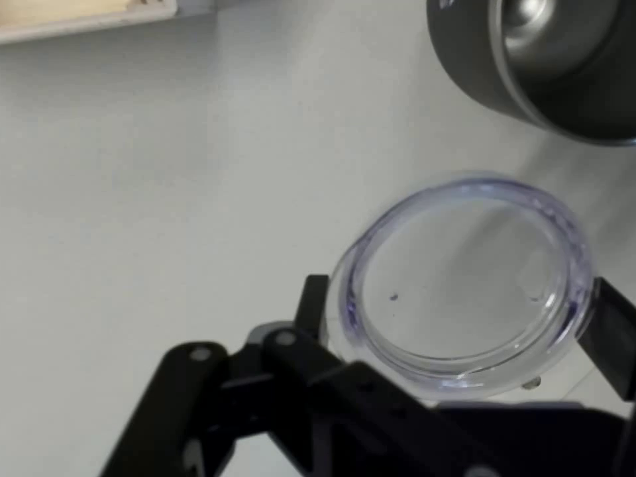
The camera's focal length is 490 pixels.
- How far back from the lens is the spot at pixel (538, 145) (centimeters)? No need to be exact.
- 25 cm.
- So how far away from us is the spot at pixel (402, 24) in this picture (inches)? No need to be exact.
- 9 in.
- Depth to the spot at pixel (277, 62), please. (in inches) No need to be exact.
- 9 in.
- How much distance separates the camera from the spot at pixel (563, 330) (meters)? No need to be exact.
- 0.15 m.
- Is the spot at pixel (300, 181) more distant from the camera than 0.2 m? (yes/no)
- Yes.
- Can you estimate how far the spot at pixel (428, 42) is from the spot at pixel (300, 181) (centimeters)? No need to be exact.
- 9 cm.
